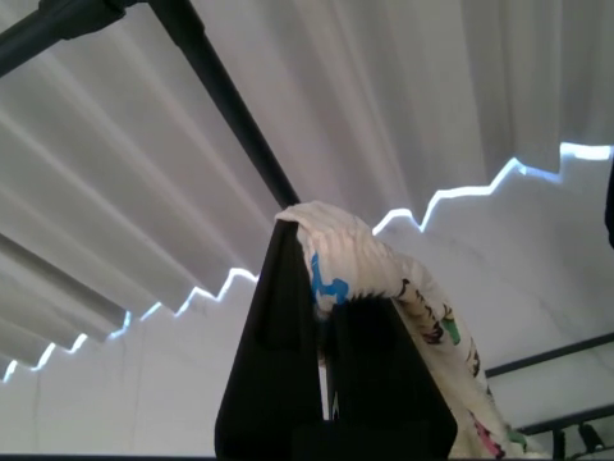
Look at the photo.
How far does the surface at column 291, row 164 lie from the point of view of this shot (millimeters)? Around 1177 millimeters.
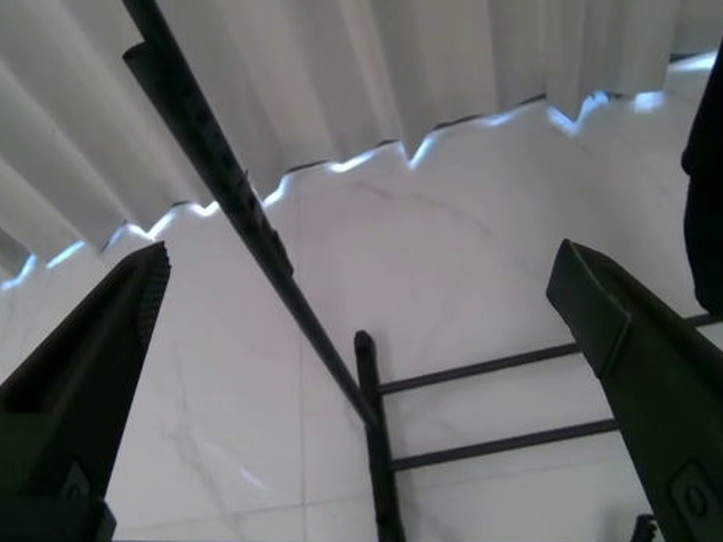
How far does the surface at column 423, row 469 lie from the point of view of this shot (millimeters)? Around 841 millimeters.
